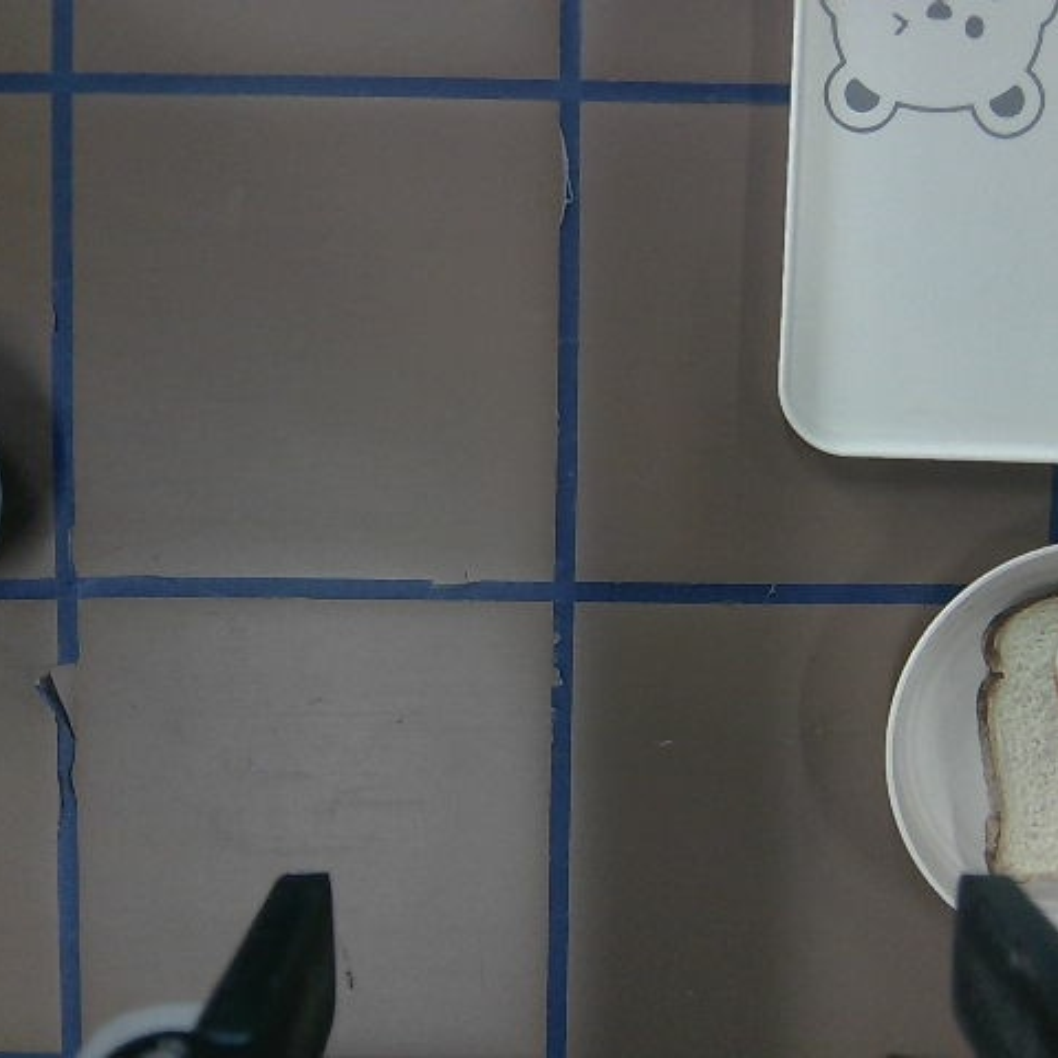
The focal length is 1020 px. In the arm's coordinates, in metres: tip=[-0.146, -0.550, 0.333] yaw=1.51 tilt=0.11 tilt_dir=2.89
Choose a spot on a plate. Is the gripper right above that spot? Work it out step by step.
Plate: at (926, 752)
Going straight down, the gripper lands at: (575, 646)
Gap right in the picture ≈ 0.169 m
Gap up in the picture ≈ -0.054 m
Picture right, in the arm's axes = (cos(yaw), sin(yaw)) = (cos(1.51), sin(1.51)) = (0.061, 0.998)
Picture up, in the arm's axes = (-sin(yaw), cos(yaw)) = (-0.998, 0.061)
Move = gap right × picture right + gap up × picture up = 0.169 × (0.061, 0.998) + (-0.054) × (-0.998, 0.061) = (0.064, 0.165) m
Goal = tip + move = (-0.146, -0.550) + (0.064, 0.165) = (-0.082, -0.385) m
Distance to move = √(0.064² + 0.165²) = 0.177 m
Lined up (within 0.02 m)? 0.177 ≥ 0.02, so no
